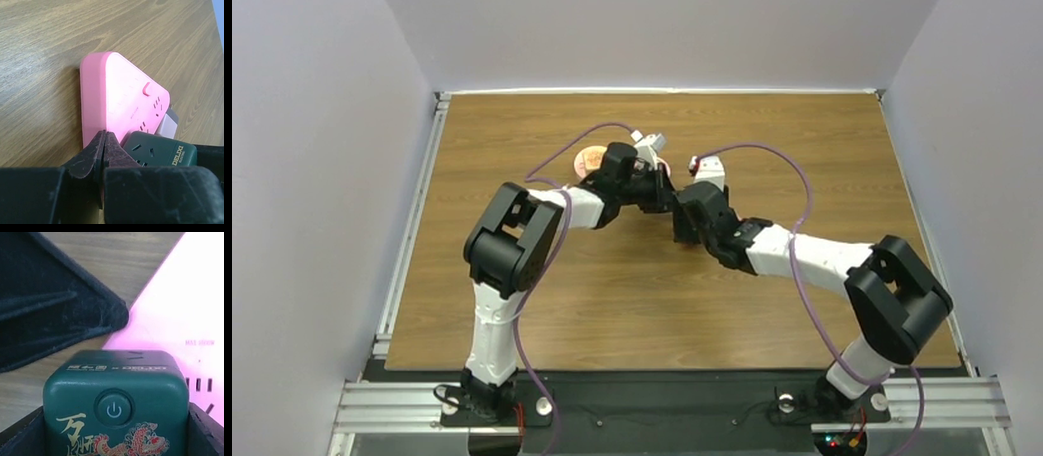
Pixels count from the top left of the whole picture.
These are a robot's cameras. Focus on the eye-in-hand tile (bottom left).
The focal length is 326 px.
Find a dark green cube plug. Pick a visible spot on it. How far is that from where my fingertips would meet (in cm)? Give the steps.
Where the fingertips would meet: at (117, 413), depth ≈ 14.9 cm
Dark green cube plug: at (115, 435), depth ≈ 12.5 cm
Forward = object depth - fingertip depth = 12.5 - 14.9 = -2.4 cm
Right of the fingertips ≈ 0.0 cm
Down from the fingertips ≈ 0.5 cm
Distance = √(forward² + right² + down²) = √((-2.4)² + 0.0² + 0.5²) = 2.5 cm
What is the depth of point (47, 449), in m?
0.128
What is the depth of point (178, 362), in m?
0.170
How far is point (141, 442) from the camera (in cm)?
12.6
